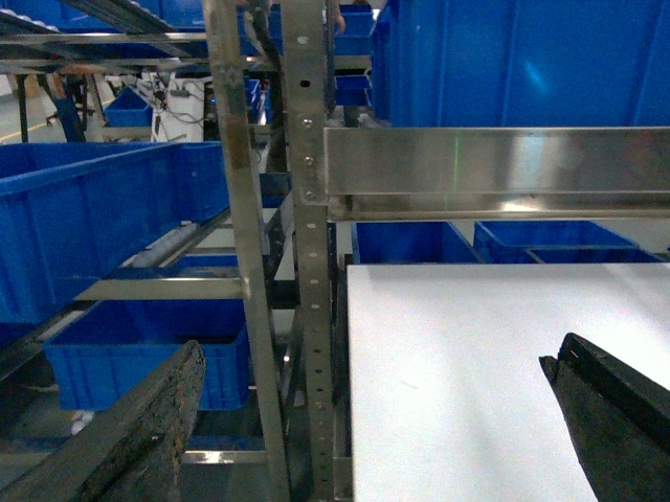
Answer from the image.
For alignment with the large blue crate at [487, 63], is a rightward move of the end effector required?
yes
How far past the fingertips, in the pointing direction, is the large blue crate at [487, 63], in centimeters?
Looks like 38.5 cm.
